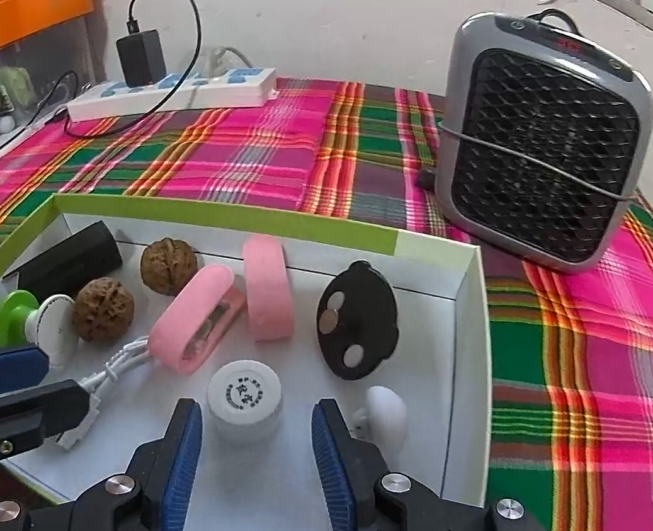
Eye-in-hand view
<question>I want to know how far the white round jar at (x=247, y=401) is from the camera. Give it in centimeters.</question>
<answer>12.4</answer>
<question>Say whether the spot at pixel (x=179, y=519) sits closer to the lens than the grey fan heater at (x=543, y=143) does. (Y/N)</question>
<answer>Y</answer>
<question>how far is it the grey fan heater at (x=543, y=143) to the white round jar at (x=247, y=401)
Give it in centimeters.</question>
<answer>18.0</answer>
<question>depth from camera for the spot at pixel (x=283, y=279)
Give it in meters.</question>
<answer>0.160</answer>
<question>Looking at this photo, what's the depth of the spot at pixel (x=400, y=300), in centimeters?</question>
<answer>18.3</answer>
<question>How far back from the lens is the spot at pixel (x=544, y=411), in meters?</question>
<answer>0.144</answer>
